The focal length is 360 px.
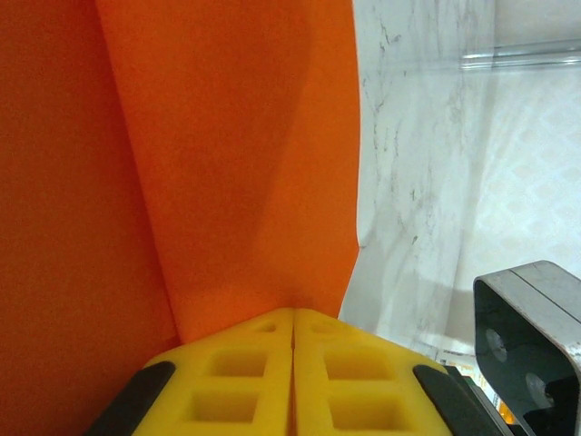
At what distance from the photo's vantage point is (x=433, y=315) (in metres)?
0.438

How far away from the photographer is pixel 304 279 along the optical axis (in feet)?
0.317

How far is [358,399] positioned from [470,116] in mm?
498

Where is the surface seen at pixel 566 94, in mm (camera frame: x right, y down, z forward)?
(492, -218, 626)

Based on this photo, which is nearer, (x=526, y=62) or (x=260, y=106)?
(x=260, y=106)

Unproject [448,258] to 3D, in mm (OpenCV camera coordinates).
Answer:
(217, 57, 484)

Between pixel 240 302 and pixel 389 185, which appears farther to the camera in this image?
pixel 389 185

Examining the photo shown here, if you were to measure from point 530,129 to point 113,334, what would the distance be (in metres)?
0.773

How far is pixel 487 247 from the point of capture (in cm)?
64.9

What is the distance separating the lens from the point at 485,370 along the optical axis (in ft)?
0.388

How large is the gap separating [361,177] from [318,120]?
63 millimetres

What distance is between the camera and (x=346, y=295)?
15.6 centimetres

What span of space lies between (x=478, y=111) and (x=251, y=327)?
1.949 ft

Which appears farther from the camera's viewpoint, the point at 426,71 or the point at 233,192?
the point at 426,71

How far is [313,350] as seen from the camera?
6.9 cm

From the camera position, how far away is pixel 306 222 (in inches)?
3.70

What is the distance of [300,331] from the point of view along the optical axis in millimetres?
77

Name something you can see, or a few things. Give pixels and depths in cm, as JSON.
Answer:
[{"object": "sheet", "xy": [227, 136], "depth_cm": 7.3}]
